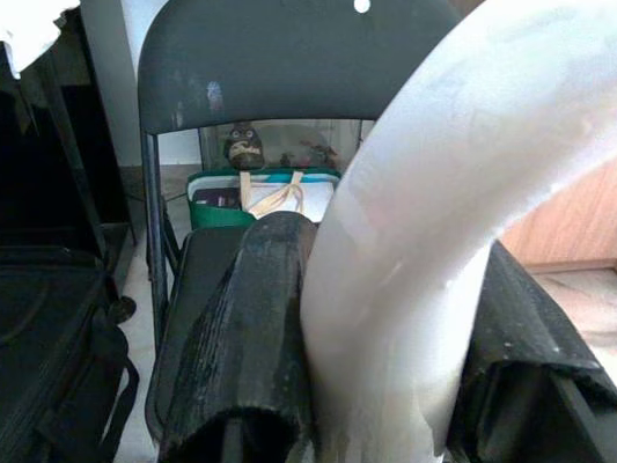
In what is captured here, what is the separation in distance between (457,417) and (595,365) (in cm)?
1.9

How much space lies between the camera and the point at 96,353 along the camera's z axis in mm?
803

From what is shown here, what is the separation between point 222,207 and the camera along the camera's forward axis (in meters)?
1.028

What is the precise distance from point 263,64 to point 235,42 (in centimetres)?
4.1

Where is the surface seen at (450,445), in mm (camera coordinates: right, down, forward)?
(21, 31, 69)

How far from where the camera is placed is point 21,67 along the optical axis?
0.627m

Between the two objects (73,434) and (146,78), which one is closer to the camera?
(146,78)

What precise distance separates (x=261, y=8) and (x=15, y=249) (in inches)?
26.85

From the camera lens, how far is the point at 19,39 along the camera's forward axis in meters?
0.598

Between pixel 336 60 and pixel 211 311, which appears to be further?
pixel 336 60

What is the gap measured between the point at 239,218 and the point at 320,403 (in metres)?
0.903

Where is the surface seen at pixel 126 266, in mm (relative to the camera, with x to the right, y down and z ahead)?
(-438, 85, 1125)

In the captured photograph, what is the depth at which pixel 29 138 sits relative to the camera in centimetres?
82.1

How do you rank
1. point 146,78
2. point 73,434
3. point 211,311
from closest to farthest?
point 211,311, point 146,78, point 73,434

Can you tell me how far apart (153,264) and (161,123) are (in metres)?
0.180

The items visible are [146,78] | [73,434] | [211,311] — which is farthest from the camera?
[73,434]

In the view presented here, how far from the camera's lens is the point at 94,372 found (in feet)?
2.613

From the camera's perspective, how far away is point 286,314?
6.4cm

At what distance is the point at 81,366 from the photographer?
30.16 inches

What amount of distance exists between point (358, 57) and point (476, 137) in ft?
1.813

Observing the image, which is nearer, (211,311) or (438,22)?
(211,311)

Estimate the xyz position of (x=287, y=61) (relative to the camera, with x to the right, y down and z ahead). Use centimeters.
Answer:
(-2.5, -20.6, 57.0)

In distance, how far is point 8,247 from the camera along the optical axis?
90.2 cm
